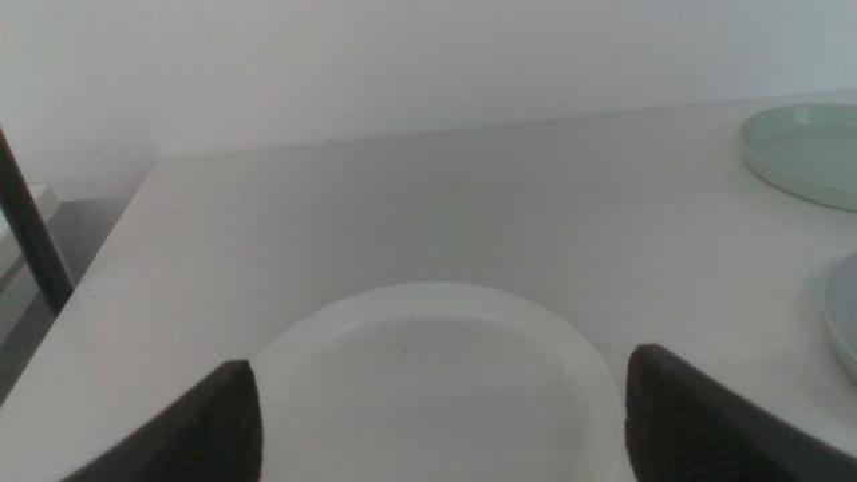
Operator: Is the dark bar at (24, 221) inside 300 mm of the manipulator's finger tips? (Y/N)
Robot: N
